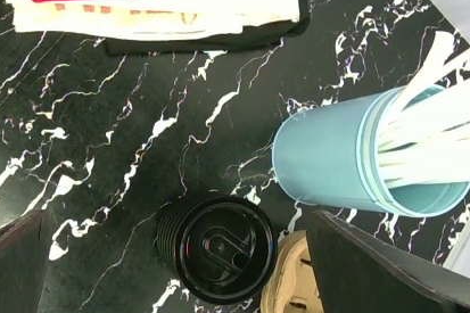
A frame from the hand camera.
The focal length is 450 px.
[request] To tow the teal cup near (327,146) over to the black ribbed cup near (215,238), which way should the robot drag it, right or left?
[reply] left
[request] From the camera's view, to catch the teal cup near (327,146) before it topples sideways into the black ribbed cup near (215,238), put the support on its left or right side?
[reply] left
